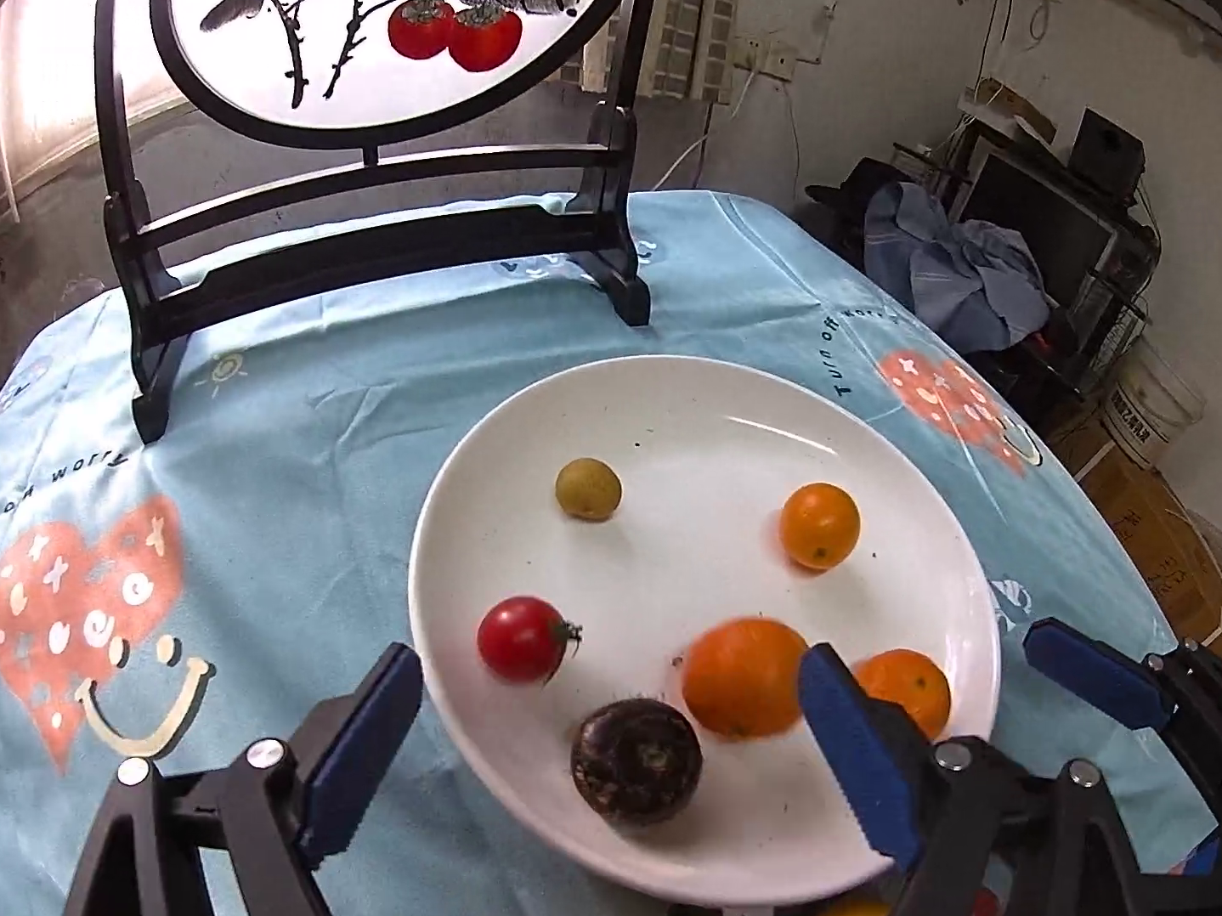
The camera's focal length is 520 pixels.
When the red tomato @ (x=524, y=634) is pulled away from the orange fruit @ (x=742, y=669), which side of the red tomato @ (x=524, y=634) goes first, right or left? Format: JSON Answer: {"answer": "left"}
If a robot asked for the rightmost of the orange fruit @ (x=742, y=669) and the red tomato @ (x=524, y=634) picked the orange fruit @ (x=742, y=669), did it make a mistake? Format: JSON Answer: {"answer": "no"}
